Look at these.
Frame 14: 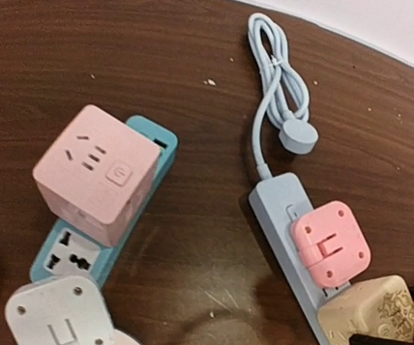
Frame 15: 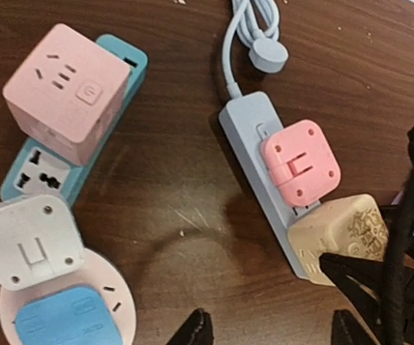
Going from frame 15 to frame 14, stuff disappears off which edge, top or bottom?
bottom
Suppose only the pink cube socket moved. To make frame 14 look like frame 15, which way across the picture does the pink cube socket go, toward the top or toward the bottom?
toward the top
